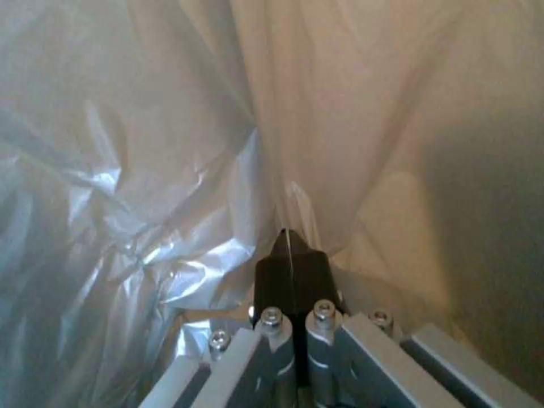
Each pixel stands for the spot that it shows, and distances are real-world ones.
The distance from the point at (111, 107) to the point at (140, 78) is 1.6 centimeters.
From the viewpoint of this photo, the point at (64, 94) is 12.1 centimeters away.
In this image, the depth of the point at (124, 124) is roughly 12.1 centimeters.
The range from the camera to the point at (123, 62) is 12.0 centimeters.
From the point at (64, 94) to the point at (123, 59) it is 2.9 centimeters.
